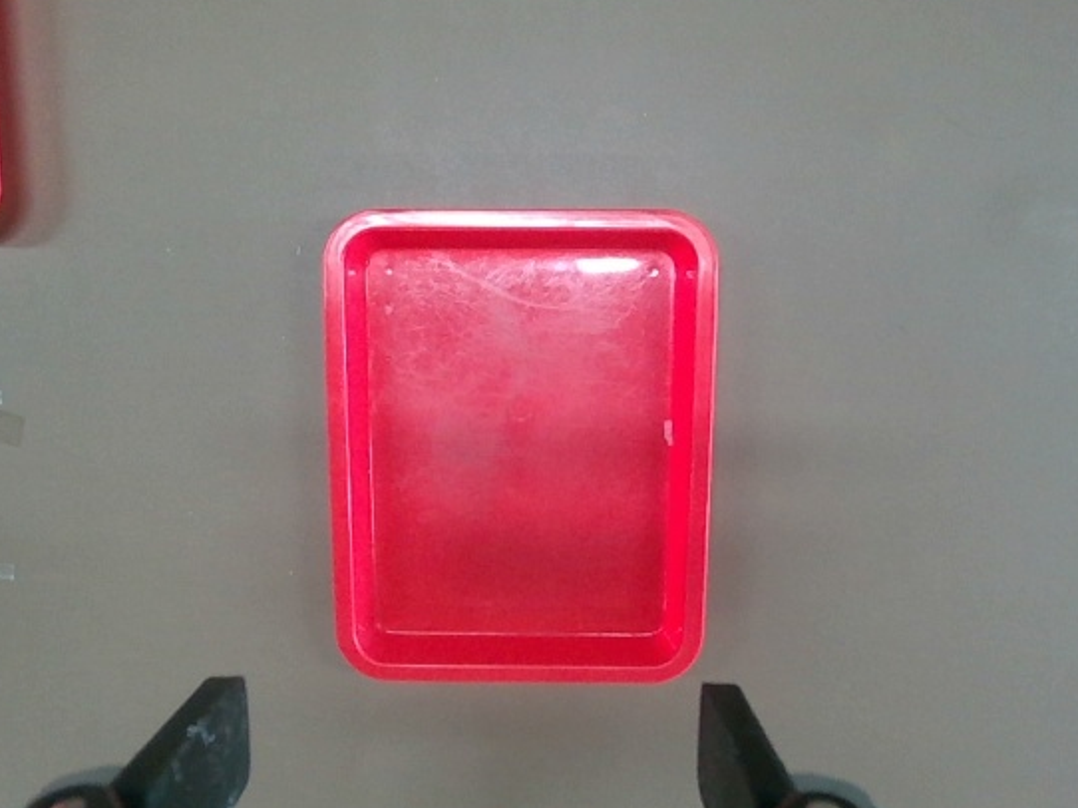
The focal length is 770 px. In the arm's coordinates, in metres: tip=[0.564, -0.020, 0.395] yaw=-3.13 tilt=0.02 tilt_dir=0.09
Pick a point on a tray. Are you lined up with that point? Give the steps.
Tray: pixel (520, 355)
Where the gripper would land: (523, 437)
Offset right in the image ≈ -0.002 m
Offset up in the image ≈ 0.059 m
Image right, in the arm's axes = (cos(yaw), sin(yaw)) = (cos(-3.13), sin(-3.13)) = (-1.000, -0.012)
Image up, in the arm's axes = (-sin(yaw), cos(yaw)) = (0.012, -1.000)
Move = offset right × image right + offset up × image up = -0.002 × (-1.000, -0.012) + 0.059 × (0.012, -1.000) = (0.003, -0.059) m
Goal = tip + move = (0.564, -0.020) + (0.003, -0.059) = (0.567, -0.079) m
Distance to move = √(0.003² + (-0.059)²) = 0.059 m
Lined up (within 0.02 m)? 0.059 ≥ 0.02, so no
